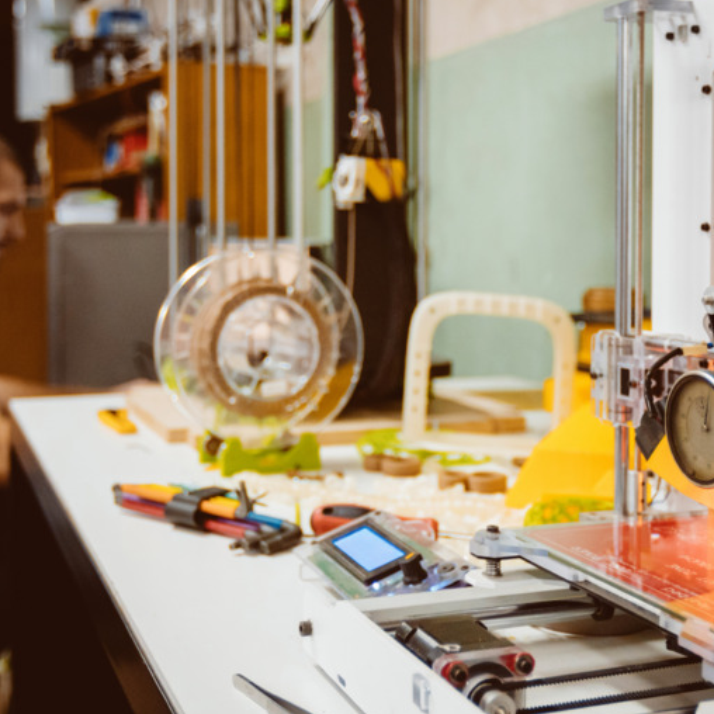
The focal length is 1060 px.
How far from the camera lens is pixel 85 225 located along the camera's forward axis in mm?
3185

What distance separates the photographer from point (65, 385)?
10.2 ft

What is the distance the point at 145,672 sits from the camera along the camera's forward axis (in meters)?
0.71

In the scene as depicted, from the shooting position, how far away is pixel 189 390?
1.39m

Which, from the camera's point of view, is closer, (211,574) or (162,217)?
(211,574)

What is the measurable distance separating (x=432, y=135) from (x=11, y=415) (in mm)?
1277

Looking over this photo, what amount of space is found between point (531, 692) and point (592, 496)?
0.39 m

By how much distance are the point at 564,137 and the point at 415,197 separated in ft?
1.06

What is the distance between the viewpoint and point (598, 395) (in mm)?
781

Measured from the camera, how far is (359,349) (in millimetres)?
1491

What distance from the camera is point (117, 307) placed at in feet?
10.5

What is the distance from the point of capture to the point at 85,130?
5.07m

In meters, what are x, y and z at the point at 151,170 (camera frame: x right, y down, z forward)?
(-0.74, -0.67, 3.84)

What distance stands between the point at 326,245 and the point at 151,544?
35.9 inches

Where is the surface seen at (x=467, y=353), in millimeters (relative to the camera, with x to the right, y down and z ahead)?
(264, -8, 2537)

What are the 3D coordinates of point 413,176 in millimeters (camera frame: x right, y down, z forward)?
(113, -360, 2126)

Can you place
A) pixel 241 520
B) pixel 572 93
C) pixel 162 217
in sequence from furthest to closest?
pixel 162 217 > pixel 572 93 > pixel 241 520

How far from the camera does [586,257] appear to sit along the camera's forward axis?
77.3 inches

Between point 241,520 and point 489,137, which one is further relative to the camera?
point 489,137

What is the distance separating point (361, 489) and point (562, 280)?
0.93 m

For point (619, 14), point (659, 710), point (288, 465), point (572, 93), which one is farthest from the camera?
point (572, 93)

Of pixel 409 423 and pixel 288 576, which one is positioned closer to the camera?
pixel 288 576

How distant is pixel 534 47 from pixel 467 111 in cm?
32
